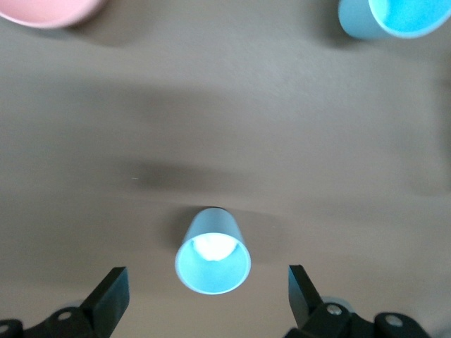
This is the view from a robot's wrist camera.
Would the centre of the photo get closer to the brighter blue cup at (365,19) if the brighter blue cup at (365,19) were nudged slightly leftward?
yes
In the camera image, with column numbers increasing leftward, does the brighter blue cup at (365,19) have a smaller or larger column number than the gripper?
smaller
